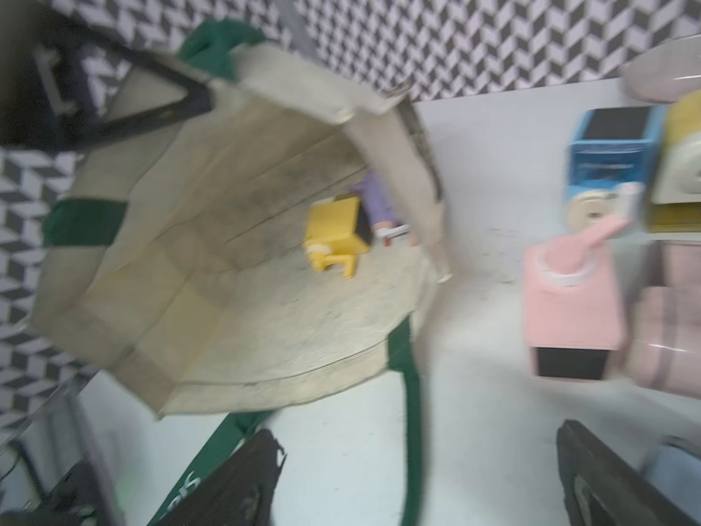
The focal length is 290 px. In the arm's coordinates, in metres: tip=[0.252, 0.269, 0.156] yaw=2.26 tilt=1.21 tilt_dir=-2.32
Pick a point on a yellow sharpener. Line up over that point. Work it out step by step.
Yellow sharpener: pixel (337, 236)
Going straight down, the gripper lands at: (463, 494)
Error right in the image ≈ -0.092 m
Error up in the image ≈ 0.213 m
Image right, in the arm's axes = (cos(yaw), sin(yaw)) = (cos(2.26), sin(2.26)) = (-0.636, 0.772)
Image up, in the arm's axes = (-sin(yaw), cos(yaw)) = (-0.772, -0.636)
Move = error right × image right + error up × image up = -0.092 × (-0.636, 0.772) + 0.213 × (-0.772, -0.636) = (-0.106, -0.206) m
Goal = tip + move = (0.252, 0.269) + (-0.106, -0.206) = (0.146, 0.063) m
Distance to move = √((-0.106)² + (-0.206)²) = 0.232 m
Already lined up (within 0.02 m)? 0.232 ≥ 0.02, so no
